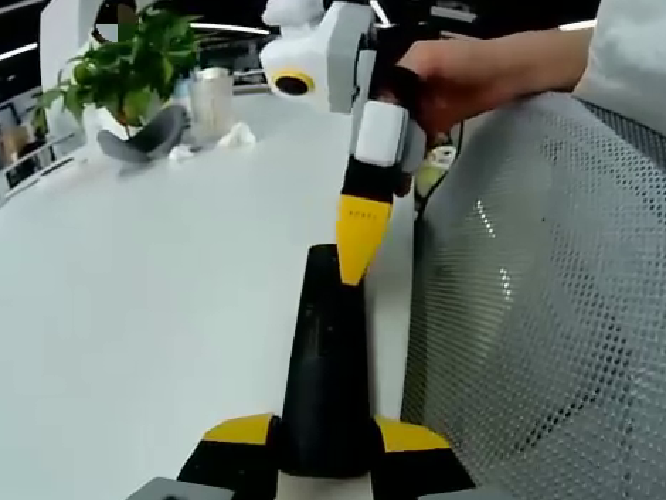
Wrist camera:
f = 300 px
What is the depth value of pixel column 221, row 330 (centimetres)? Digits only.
16.2

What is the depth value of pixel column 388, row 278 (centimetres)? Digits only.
20.4

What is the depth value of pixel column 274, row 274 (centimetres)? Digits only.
20.5

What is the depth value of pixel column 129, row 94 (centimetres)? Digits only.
39.6

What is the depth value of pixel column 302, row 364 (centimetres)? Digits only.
12.9

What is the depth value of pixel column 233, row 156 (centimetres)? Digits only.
43.0

